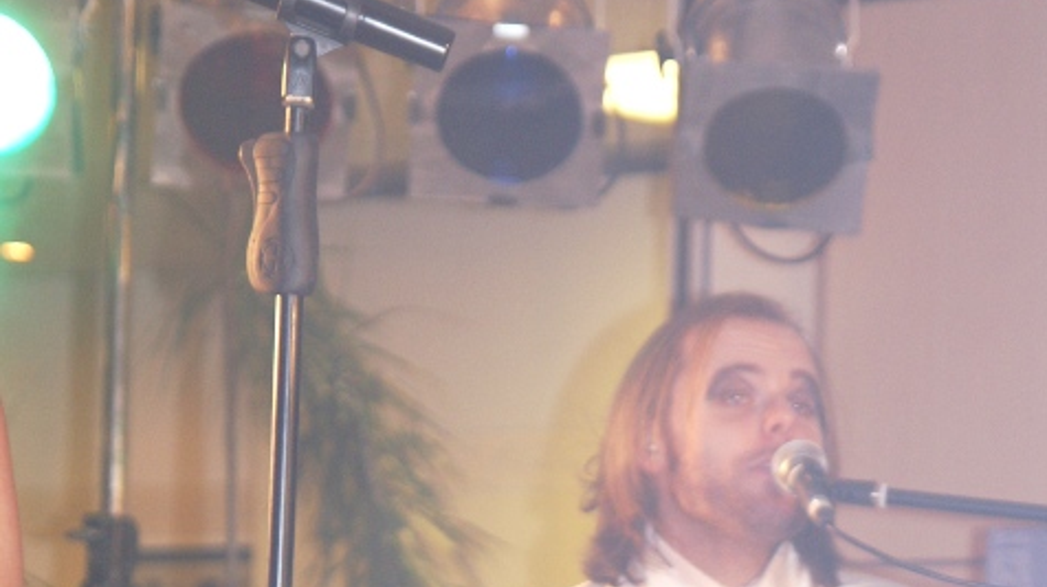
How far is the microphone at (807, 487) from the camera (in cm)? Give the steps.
Opposite edges: (774, 453), (833, 521)
Physical span parallel to the image plane ≈ 7.9 cm
Apparent span = √((833 - 774)² + (521 - 453)²) = 90 px
Focal length ≈ 4680 px
Distance = focal length · physical span / apparent span = 4680 · 7.9 / 90 = 410.8 cm
